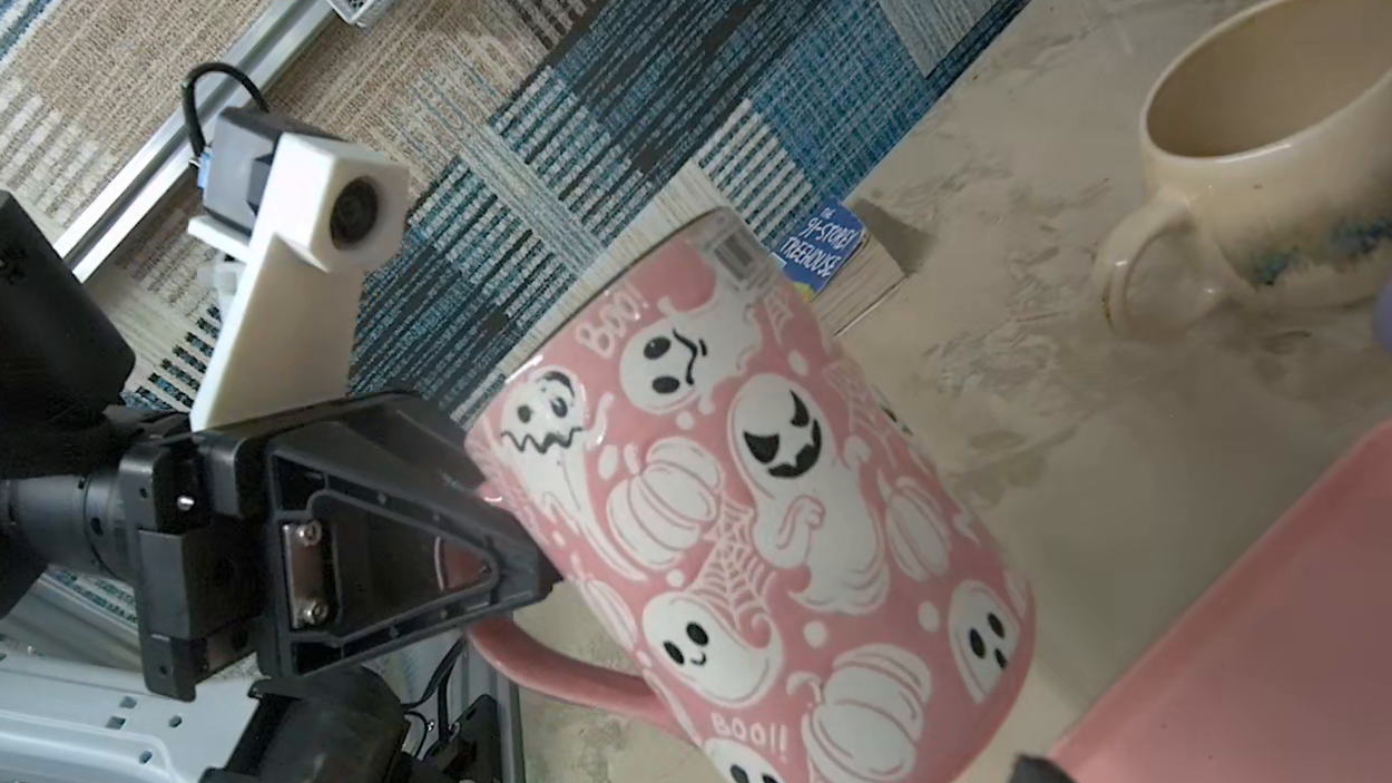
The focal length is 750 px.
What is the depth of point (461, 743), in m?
0.510
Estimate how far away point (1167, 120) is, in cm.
30.2
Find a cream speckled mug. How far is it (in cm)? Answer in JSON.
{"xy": [1292, 148], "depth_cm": 24.3}
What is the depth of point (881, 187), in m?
0.610
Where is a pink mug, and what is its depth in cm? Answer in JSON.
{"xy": [698, 454], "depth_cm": 15.1}
